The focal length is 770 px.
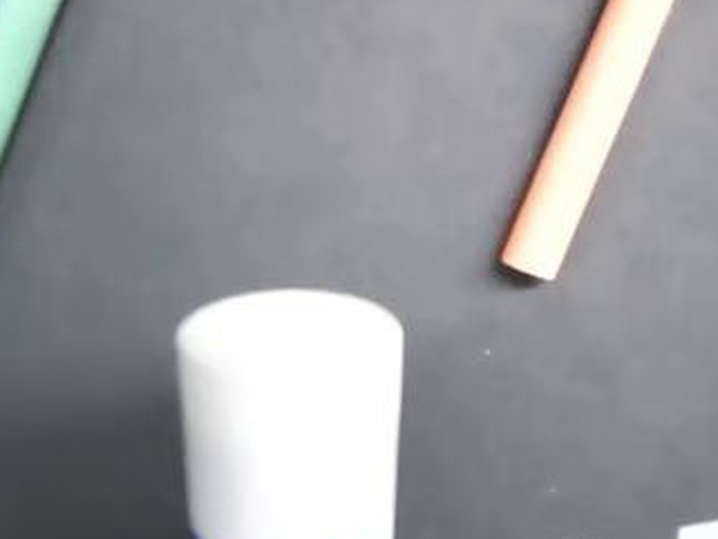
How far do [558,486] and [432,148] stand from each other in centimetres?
6.5

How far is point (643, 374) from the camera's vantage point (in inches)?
5.47

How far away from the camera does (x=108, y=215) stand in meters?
0.140

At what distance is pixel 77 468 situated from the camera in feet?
0.485

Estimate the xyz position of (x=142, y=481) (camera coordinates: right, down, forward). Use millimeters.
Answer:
(-41, 41, 148)

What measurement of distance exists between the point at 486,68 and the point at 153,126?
59 millimetres

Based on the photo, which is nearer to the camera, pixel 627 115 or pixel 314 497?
pixel 314 497

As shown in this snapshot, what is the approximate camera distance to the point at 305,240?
139 millimetres

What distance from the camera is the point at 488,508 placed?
14.4 cm

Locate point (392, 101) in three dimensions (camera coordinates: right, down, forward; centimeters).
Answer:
(0.6, -2.9, 13.4)

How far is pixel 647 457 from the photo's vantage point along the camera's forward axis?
0.141 m

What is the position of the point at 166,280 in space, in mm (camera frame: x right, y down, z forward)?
(-35, 2, 141)

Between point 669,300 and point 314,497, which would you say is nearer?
point 314,497

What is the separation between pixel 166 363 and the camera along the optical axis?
144mm

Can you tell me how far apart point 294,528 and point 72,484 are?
0.084 m

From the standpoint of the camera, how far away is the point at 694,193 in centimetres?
13.4

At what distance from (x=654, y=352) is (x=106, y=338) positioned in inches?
3.88

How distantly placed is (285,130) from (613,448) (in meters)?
0.081

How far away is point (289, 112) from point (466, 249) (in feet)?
0.129

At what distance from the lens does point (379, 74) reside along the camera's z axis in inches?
5.25
